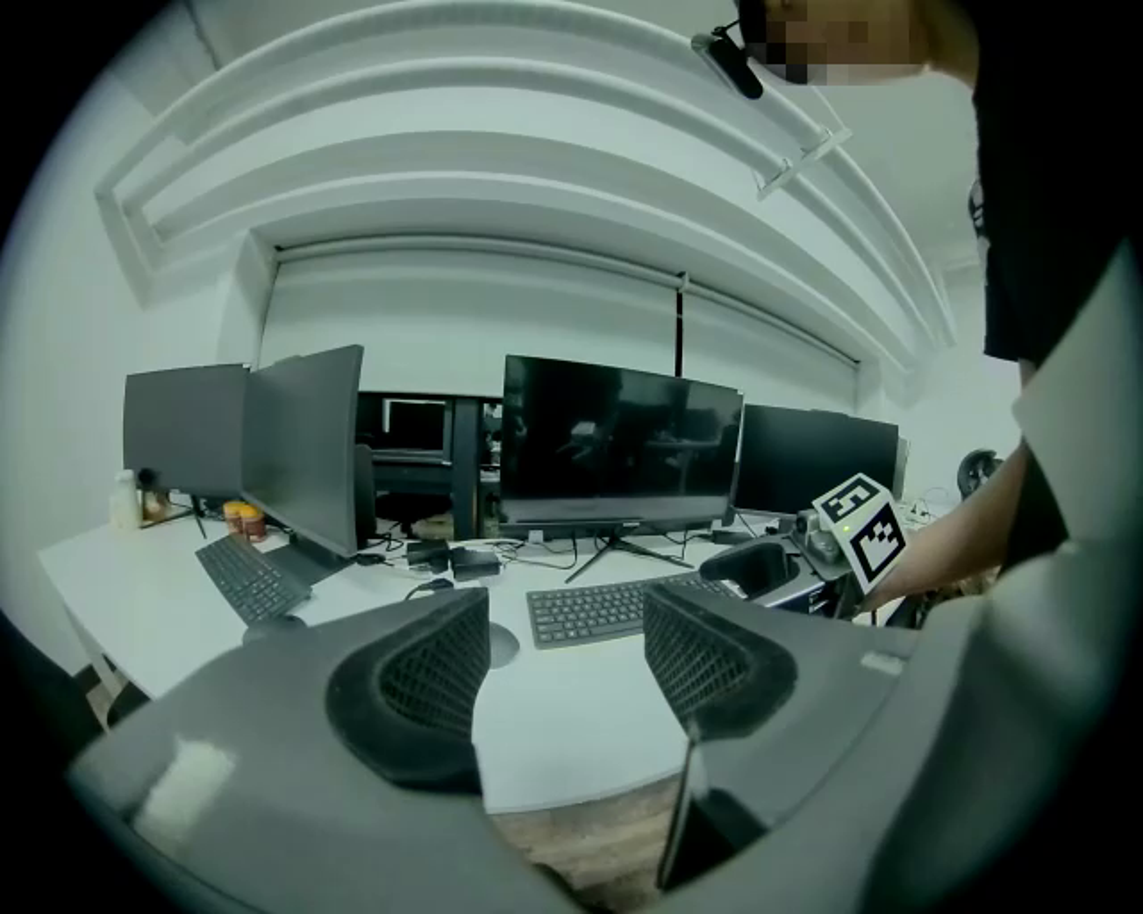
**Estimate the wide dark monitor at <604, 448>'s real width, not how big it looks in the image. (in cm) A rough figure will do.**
Approximately 36 centimetres.

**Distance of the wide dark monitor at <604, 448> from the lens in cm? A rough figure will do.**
It's roughly 58 centimetres from the lens.

